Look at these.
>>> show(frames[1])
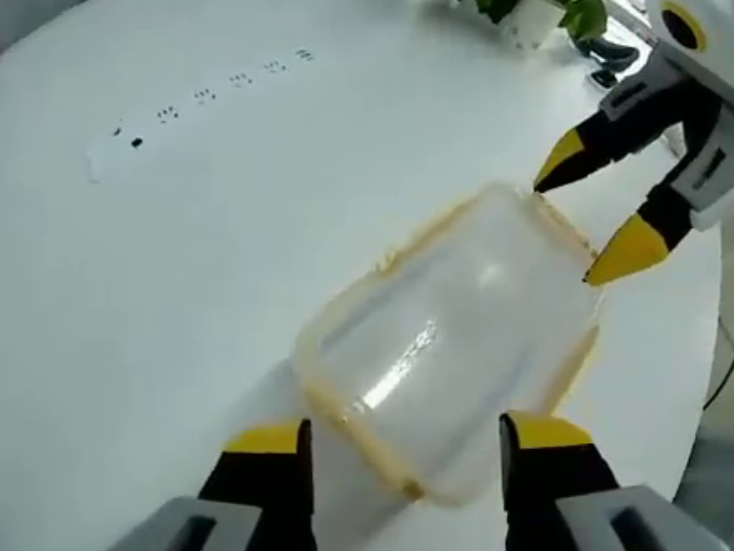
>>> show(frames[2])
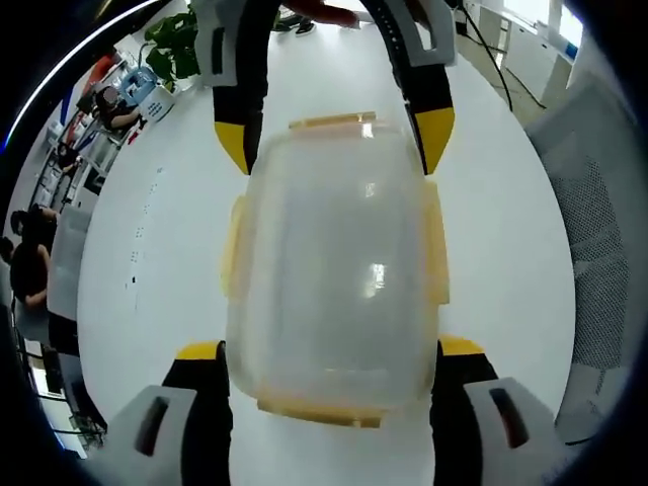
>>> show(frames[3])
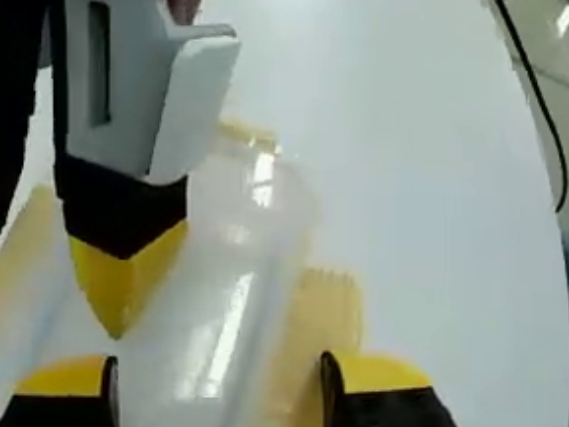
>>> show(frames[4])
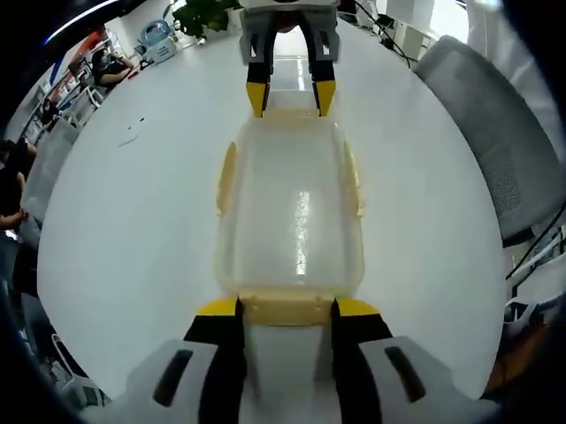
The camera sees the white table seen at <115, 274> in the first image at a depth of 20.8 centimeters.
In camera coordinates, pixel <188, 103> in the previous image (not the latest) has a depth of 7.6 centimeters.
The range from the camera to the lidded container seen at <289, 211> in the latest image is 15.5 centimeters.
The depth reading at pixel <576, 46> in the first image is 54.5 centimeters.
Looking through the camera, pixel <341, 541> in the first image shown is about 16.5 centimeters away.
